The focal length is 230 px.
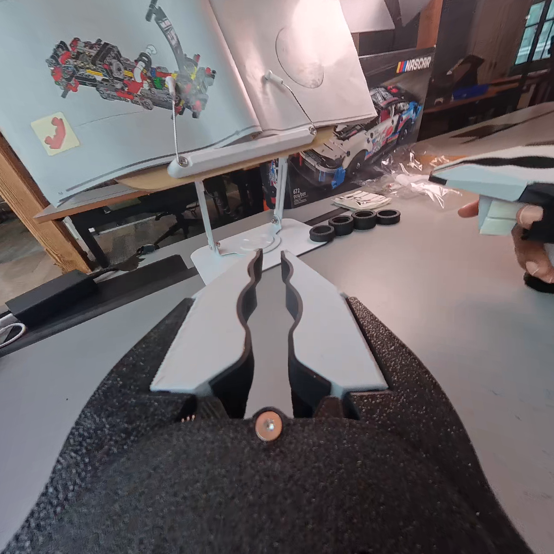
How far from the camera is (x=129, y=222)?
3481 millimetres

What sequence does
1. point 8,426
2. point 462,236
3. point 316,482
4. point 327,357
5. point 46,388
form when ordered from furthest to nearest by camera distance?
point 462,236, point 46,388, point 8,426, point 327,357, point 316,482

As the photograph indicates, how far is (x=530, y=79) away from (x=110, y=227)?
6.032m

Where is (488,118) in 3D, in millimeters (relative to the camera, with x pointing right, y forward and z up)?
(2971, 3267, 2228)

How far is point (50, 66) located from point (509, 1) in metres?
5.434

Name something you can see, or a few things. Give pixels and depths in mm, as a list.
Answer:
- open instruction booklet [120, 90]: 235 mm
- grey table [404, 299]: 254 mm
- sticker sheet [361, 199]: 516 mm
- white book stand [239, 155]: 287 mm

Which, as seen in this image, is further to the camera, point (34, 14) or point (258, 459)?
point (34, 14)

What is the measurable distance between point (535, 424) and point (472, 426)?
3.6cm

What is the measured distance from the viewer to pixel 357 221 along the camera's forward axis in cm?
40.7

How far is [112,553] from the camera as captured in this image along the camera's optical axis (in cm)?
3.6

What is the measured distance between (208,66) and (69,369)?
1.201 ft

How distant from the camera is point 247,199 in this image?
2.167 metres

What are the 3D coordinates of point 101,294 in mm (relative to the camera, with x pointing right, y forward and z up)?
(-286, 380, -29)

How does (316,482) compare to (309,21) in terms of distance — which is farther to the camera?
(309,21)

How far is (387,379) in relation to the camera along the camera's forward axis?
6.6 centimetres

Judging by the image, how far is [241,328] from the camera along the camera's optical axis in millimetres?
82

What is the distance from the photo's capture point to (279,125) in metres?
0.314

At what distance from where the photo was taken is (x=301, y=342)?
0.077 metres
